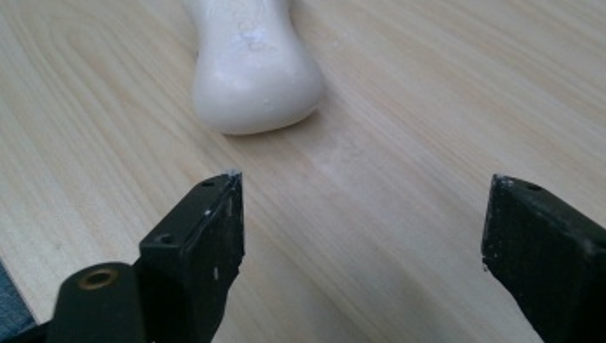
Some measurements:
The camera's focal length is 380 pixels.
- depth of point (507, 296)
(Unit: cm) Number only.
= 12.8
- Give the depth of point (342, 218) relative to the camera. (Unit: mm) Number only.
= 143
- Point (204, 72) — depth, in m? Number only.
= 0.143
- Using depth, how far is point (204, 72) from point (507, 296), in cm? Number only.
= 13.6
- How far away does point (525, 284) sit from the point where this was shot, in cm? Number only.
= 7.9
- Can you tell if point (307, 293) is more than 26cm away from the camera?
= No
